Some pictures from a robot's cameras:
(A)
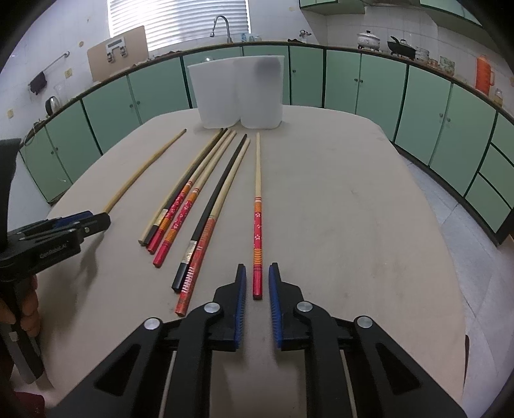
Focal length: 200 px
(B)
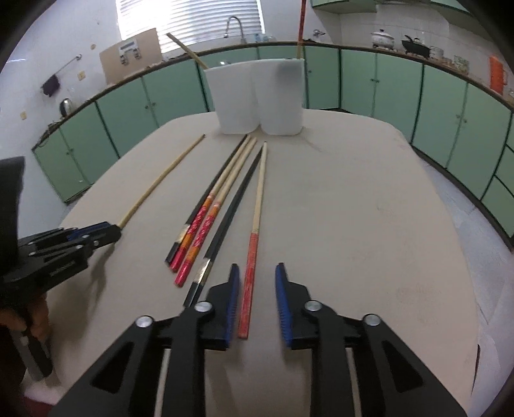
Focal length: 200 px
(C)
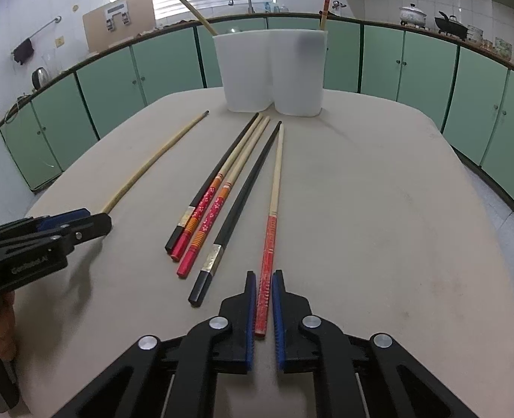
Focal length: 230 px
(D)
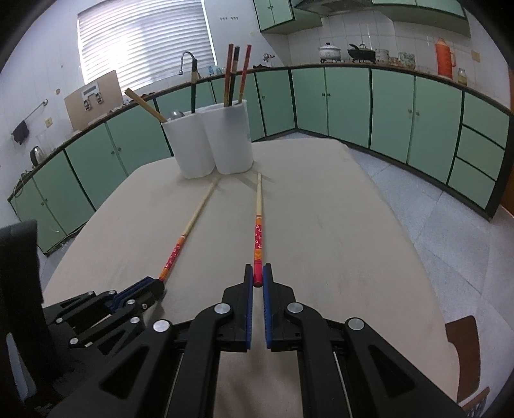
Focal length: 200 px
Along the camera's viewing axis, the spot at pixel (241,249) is 20.5 centimeters out.
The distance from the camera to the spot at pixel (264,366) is 11.2 centimeters.
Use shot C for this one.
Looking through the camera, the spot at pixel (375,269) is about 12.2 centimeters away.
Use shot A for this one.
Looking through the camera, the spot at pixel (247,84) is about 24.0 centimeters away.
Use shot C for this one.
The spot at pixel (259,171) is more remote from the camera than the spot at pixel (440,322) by 11.7 centimeters.
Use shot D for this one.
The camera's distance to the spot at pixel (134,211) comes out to 31.4 centimeters.
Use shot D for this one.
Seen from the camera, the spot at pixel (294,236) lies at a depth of 20.7 centimeters.
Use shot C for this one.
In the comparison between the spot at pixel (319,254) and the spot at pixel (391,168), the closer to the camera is the spot at pixel (319,254).
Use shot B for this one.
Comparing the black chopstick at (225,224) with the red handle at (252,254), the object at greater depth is the black chopstick.
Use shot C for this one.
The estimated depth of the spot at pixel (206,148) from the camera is 24.9 centimeters.
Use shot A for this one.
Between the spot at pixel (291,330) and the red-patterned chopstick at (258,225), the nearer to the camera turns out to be the spot at pixel (291,330).
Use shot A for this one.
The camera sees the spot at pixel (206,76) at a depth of 23.7 centimeters.
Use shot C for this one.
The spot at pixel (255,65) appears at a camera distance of 26.2 centimeters.
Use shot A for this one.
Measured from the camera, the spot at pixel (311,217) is 15.6 centimeters away.
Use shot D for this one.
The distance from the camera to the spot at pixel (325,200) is 24.3 centimeters.
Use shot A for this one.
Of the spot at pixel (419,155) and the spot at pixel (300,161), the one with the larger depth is the spot at pixel (419,155).
